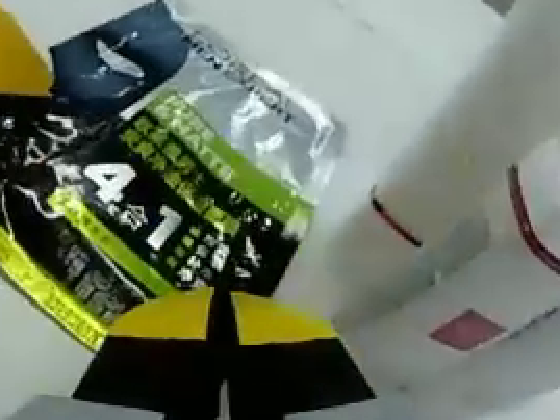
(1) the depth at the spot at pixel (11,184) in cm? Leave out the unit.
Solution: 11.7
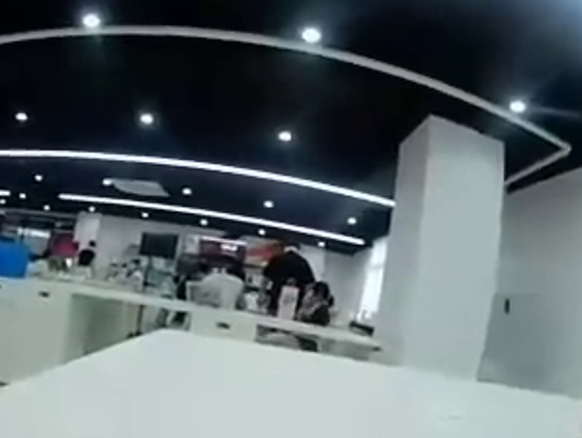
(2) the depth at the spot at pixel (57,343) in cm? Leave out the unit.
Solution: 222.1
